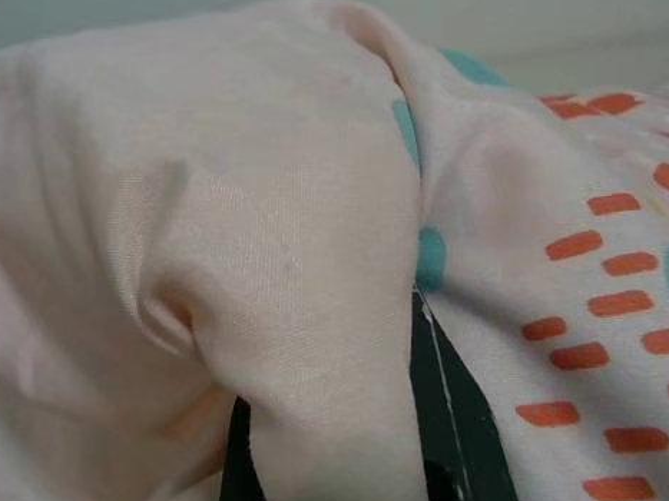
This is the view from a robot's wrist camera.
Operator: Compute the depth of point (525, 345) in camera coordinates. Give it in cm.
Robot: 9.6 cm
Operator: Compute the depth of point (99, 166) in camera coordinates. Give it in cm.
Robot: 8.6 cm
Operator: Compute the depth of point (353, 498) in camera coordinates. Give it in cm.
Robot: 6.3 cm
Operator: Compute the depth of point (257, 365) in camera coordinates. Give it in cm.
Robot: 6.7 cm
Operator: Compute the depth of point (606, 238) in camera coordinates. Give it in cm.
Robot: 10.2 cm
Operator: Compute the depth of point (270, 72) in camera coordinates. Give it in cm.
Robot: 10.9 cm
